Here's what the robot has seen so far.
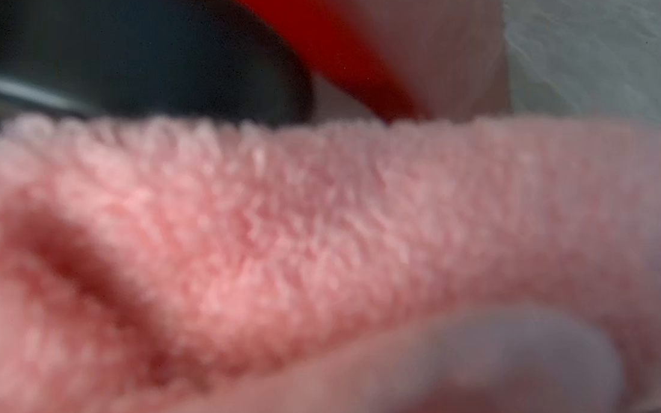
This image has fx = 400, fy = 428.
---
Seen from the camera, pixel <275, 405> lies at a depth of 4.7 cm.
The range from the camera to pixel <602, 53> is 18.7 cm.
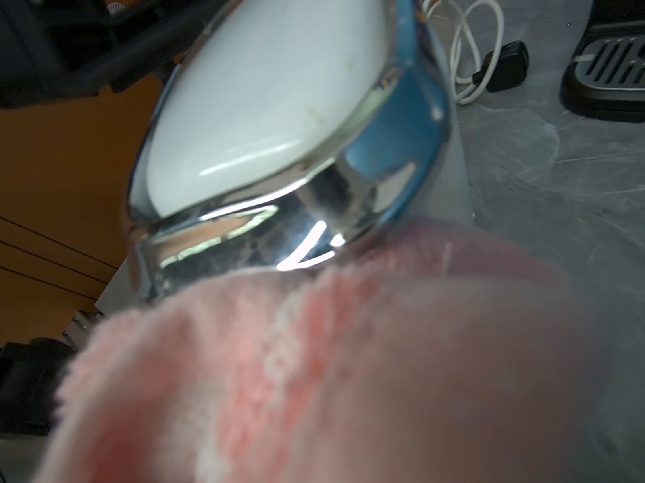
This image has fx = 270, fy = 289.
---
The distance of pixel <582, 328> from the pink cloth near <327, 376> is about 22.9 cm.
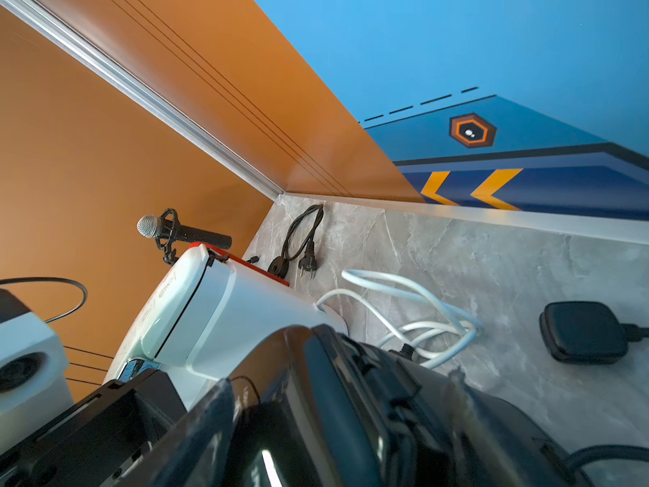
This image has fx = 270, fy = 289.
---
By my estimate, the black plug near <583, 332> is 19.4 cm from the camera.
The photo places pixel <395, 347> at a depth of 34.1 cm.
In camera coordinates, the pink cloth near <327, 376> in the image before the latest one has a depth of 6.3 cm.
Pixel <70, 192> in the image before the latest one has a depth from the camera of 57.3 cm.
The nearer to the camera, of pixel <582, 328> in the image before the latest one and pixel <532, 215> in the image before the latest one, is pixel <582, 328> in the image before the latest one.
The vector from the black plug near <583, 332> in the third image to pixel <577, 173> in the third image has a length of 13.9 cm.
